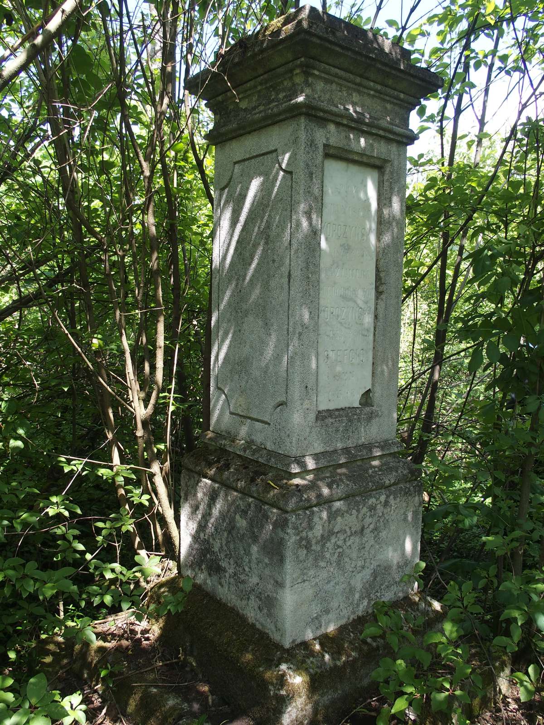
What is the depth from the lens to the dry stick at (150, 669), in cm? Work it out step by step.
Edges: (114, 679), (178, 660)
Actual size parallel to the image plane ≈ 28.3 cm
Size in the image = √((178 − 114)² + (679 − 660)²) = 67 px
Focal length ≈ 550 px
Depth = focal length × actual size / size in the image = 550 × 28.3 / 67 = 232.3 cm
